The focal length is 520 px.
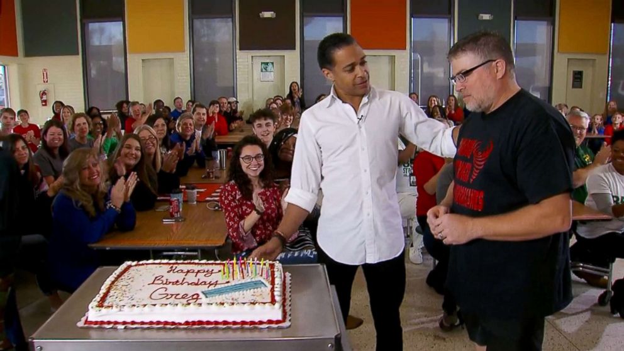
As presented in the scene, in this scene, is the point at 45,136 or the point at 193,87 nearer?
the point at 45,136

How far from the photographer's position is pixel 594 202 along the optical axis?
3645 mm

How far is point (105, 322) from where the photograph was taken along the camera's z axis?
131 centimetres

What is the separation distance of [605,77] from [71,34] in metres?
13.4

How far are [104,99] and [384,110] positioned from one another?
1256 centimetres

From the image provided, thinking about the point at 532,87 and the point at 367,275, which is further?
the point at 532,87

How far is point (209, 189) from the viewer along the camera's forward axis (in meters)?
4.40

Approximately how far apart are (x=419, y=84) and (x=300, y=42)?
124 inches

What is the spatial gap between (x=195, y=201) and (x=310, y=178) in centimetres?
190

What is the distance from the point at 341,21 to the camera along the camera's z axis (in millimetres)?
12758

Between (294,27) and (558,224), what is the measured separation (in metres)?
12.0

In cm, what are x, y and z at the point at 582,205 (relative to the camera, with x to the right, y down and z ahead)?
(188, 21, 365)

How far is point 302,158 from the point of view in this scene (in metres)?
2.15

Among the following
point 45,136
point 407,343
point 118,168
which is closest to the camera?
point 407,343

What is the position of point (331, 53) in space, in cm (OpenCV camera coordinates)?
(7, -47, 202)

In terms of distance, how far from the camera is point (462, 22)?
12.9m

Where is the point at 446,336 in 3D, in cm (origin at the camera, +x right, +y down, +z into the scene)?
(81, 97, 315)

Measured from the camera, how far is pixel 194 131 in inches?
235

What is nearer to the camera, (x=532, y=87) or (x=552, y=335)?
(x=552, y=335)

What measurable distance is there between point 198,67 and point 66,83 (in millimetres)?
3353

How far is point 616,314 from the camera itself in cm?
346

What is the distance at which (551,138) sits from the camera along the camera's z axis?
140 centimetres

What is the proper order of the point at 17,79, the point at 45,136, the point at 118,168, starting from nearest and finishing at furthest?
the point at 118,168 < the point at 45,136 < the point at 17,79
